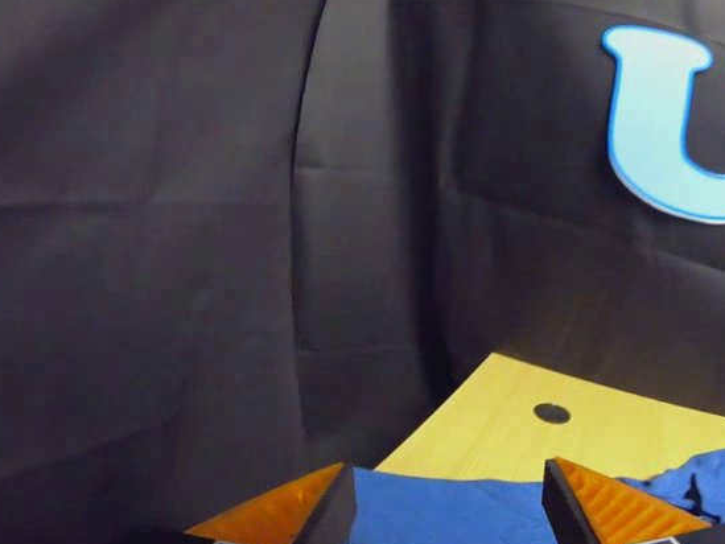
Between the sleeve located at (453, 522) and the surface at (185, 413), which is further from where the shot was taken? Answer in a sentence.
The surface at (185, 413) is further away.
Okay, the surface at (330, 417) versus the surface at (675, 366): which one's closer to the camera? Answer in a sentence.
The surface at (675, 366) is in front.
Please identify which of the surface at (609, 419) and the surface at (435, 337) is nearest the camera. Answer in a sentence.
The surface at (609, 419) is closer.
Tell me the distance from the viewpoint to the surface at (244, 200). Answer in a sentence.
Its depth is about 64.8 centimeters.
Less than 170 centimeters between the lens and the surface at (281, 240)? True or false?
True.
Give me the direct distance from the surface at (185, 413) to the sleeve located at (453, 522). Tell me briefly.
About 49.2 centimeters, straight-line.
